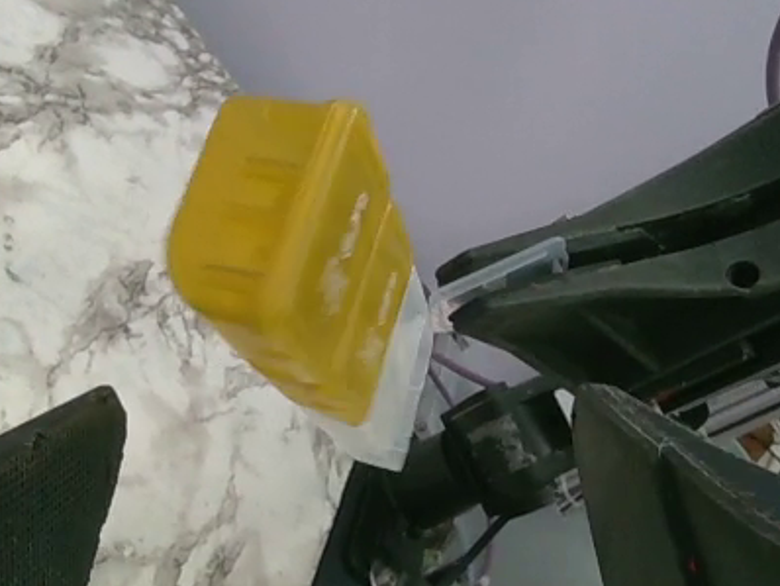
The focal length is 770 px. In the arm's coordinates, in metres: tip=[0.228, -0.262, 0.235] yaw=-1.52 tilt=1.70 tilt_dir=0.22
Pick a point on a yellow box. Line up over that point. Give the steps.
Yellow box: pixel (289, 242)
Going straight down, the gripper lands at: (348, 401)
Gap right in the picture ≈ -0.040 m
Gap up in the picture ≈ -0.015 m, after correcting for the viewing angle (in raw pixels, the point is above the landing spot)
Picture right, in the arm's axes = (cos(yaw), sin(yaw)) = (cos(-1.52), sin(-1.52)) = (0.051, -0.999)
Picture up, in the arm's axes = (-sin(yaw), cos(yaw)) = (0.999, 0.051)
Move = gap right × picture right + gap up × picture up = -0.040 × (0.051, -0.999) + (-0.015) × (0.999, 0.051) = (-0.017, 0.039) m
New position = tip + move = (0.228, -0.262) + (-0.017, 0.039) = (0.211, -0.223) m
Distance to move = √((-0.017)² + 0.039²) = 0.043 m
Lined up before the move (within 0.02 m)? 0.043 ≥ 0.02, so no
